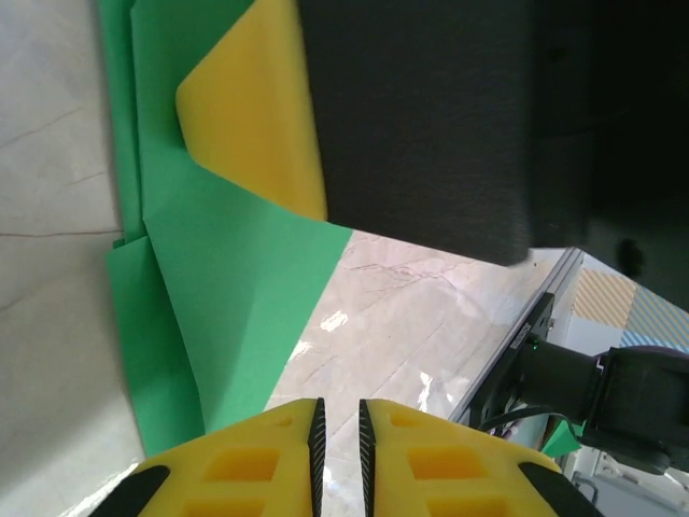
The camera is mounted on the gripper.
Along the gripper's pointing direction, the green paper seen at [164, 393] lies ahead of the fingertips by 0.01 meters.
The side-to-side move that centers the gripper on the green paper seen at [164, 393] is 0.04 meters left.
